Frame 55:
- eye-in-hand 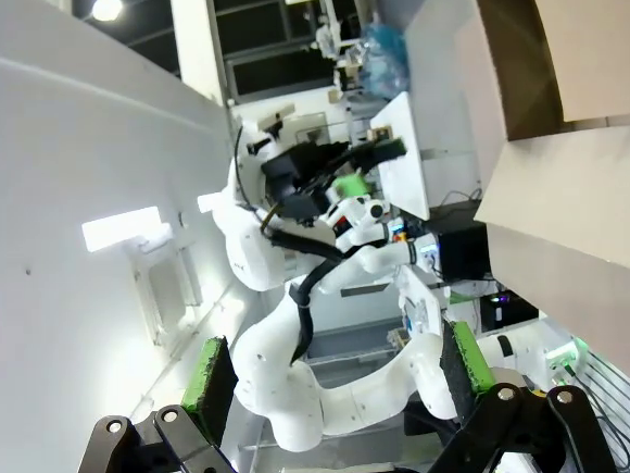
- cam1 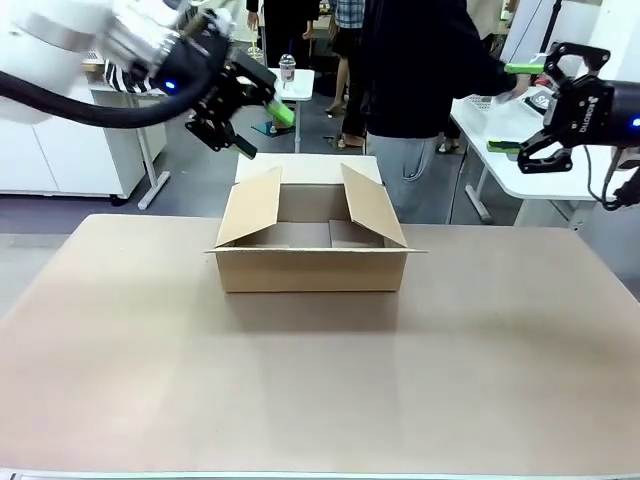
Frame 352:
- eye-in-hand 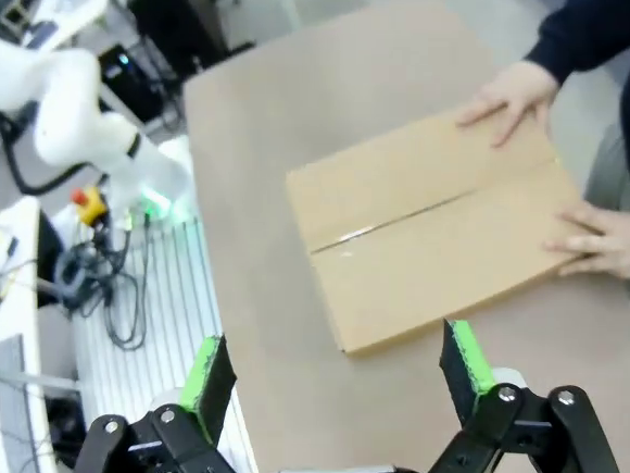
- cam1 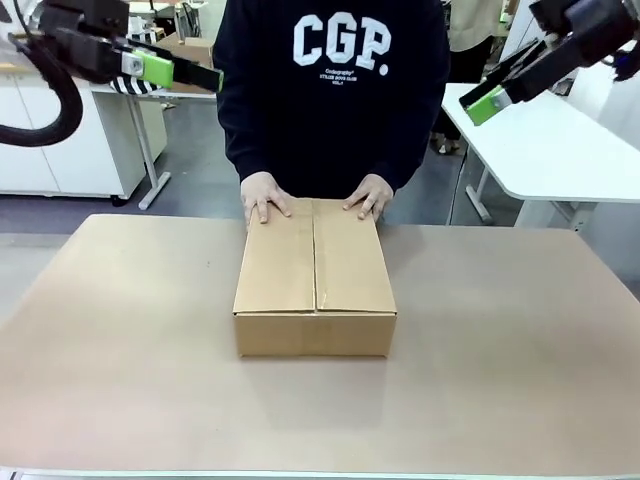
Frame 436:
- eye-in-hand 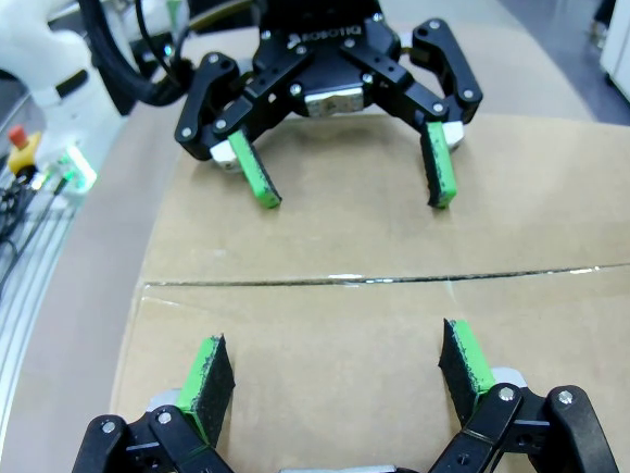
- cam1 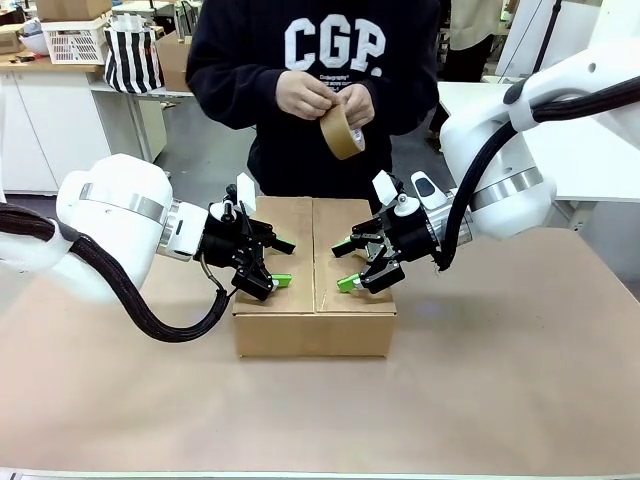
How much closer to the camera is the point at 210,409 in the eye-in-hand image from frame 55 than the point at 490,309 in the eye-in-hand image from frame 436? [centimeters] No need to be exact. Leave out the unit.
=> 5
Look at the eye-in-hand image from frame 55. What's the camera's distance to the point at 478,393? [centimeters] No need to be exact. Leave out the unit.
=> 10
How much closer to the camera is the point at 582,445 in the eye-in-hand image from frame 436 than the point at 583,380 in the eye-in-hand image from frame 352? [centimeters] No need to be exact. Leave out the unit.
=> 33
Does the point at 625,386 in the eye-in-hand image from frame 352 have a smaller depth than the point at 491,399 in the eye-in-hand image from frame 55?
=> no
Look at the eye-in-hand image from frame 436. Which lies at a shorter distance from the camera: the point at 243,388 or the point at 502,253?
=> point at 243,388
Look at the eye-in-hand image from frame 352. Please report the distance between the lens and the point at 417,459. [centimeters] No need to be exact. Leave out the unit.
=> 43
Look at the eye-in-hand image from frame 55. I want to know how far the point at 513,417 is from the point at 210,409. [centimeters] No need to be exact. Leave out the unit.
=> 8
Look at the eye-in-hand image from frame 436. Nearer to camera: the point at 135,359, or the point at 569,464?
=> point at 569,464
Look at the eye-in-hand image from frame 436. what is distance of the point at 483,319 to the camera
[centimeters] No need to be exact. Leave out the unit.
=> 15
